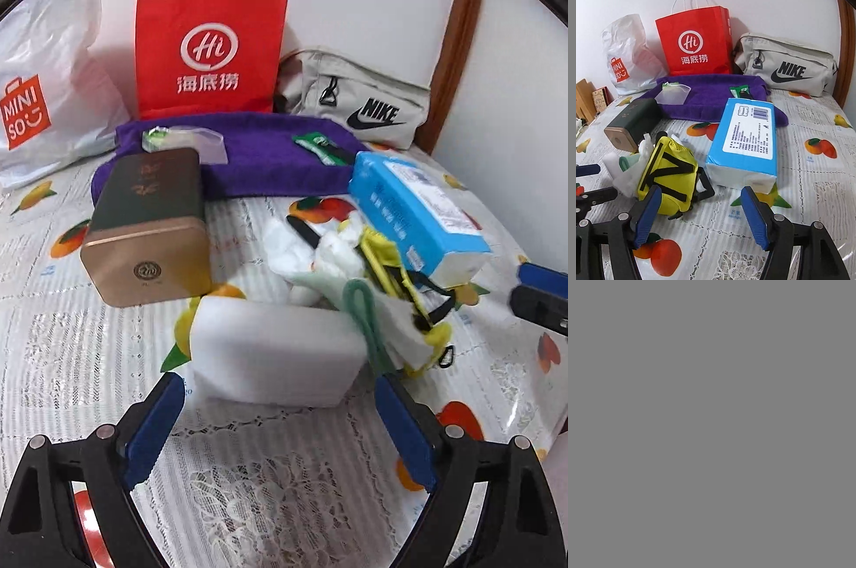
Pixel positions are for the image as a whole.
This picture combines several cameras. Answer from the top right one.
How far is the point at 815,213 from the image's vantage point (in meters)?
0.156

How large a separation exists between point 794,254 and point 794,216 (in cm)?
5.5

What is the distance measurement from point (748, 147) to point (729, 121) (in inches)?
2.31

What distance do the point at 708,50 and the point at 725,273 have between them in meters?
0.536

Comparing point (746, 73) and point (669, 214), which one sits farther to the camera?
point (746, 73)

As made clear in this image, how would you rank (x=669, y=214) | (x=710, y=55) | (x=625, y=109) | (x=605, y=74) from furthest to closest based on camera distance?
(x=605, y=74) > (x=710, y=55) > (x=625, y=109) > (x=669, y=214)

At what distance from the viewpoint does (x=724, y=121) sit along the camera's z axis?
0.739 feet

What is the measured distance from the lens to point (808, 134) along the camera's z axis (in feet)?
0.903

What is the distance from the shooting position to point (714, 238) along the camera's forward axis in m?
0.152

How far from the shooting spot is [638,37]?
0.359 meters

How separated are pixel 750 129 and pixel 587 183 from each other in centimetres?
34.9

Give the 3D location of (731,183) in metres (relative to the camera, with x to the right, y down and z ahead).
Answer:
(0.021, 0.059, 0.193)

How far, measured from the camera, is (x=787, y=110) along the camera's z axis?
0.343m

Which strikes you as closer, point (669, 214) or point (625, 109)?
point (669, 214)

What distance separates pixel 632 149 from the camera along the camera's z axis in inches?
10.52

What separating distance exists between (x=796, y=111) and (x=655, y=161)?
351 millimetres

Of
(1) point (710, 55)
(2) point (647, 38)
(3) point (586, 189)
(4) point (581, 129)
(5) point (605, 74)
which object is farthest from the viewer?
(4) point (581, 129)

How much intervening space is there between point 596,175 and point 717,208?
268 mm

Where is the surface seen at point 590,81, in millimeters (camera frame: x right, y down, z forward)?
(-867, -444, 672)

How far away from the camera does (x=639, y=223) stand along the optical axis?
2.48 inches

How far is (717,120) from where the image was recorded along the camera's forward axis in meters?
0.317

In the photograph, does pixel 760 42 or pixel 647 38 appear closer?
pixel 760 42

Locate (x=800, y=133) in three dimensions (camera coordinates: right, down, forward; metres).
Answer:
(0.186, -0.018, 0.280)
